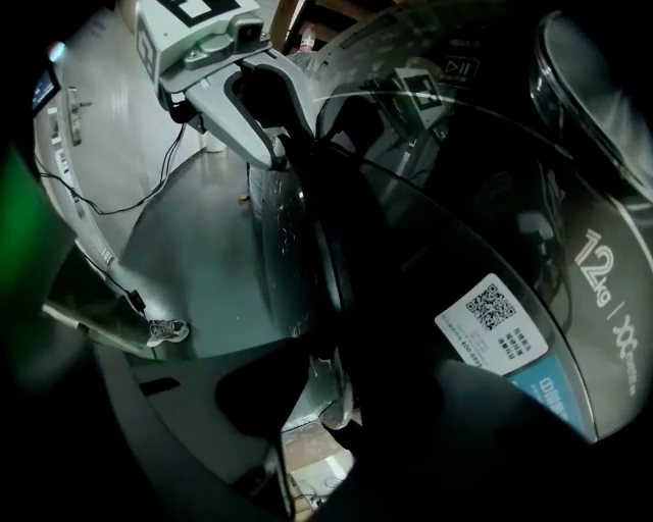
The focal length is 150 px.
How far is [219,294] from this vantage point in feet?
2.307

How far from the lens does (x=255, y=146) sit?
98 millimetres

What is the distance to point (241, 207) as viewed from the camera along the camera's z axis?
1.265 metres

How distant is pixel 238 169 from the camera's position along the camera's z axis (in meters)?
1.945

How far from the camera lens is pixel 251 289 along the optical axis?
2.506 ft

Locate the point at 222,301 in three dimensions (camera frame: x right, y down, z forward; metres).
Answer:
(-0.546, 0.200, 0.682)

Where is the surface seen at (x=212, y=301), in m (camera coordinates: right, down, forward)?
(-0.603, 0.202, 0.668)

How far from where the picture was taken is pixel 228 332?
590 millimetres

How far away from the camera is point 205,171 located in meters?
1.738

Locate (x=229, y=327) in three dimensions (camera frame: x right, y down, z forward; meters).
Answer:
(-0.467, 0.304, 0.607)

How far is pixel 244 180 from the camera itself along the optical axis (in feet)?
5.537

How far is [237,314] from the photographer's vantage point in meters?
0.657
